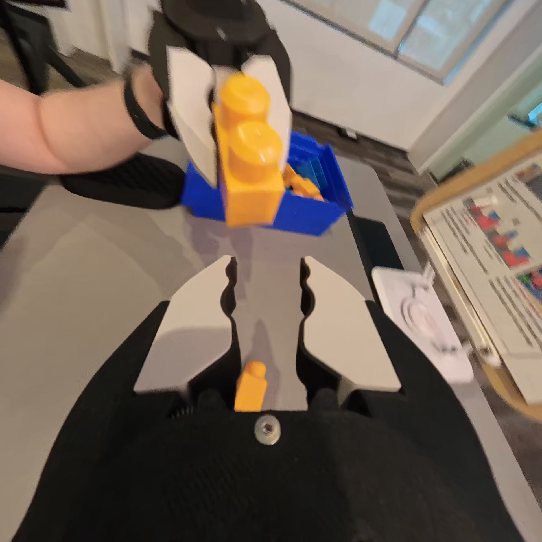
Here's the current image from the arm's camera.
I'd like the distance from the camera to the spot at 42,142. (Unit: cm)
30.2 centimeters
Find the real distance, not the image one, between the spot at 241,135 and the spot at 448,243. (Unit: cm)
37.2 centimeters
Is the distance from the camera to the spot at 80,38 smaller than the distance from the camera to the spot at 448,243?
no
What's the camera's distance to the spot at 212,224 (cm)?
42.0 centimeters
